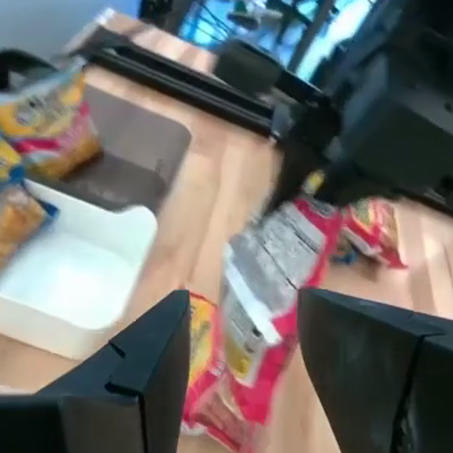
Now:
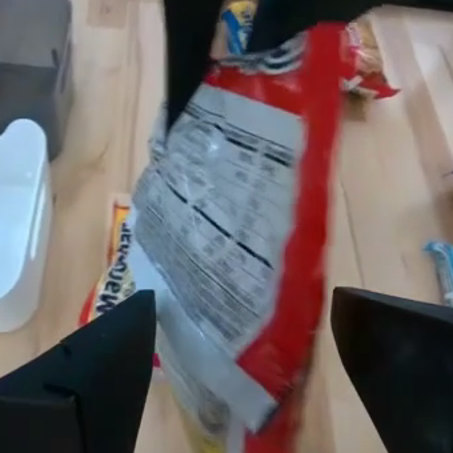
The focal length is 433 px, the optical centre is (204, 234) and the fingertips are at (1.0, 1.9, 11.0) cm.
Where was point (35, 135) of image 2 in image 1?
[147, 219]
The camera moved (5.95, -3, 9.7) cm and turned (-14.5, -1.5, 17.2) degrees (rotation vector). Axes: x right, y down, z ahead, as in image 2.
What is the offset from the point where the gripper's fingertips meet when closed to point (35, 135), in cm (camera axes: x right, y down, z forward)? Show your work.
In image 1: (147, 219)
Lens distortion: small
Corrected for the turn = (147, 219) rotated by (14.5, 1.5, -17.2) degrees = (138, 125)
Shift in x = 138 − 35 = 103 px
Pixels from centre = 138 − 204 = -66 px
Depth = (focal length × move right − pixels from centre × move ahead) ÷ shift = (433 × 5.95 − (-66) × 9.7) ÷ 103 = (2576.35 − (-640.2)) ÷ 103 = 3216.55 ÷ 103 = 31.2 cm
Right of the camera ≈ -12.3 cm
Down from the camera ≈ -7.3 cm
From the fingertips = (right, down, depth) − fingertips = (-12.3, -7.3, 31.2) − (1.0, 1.9, 11.0) = (-13.3, -9.2, 20.2) cm
Between the fingers? no
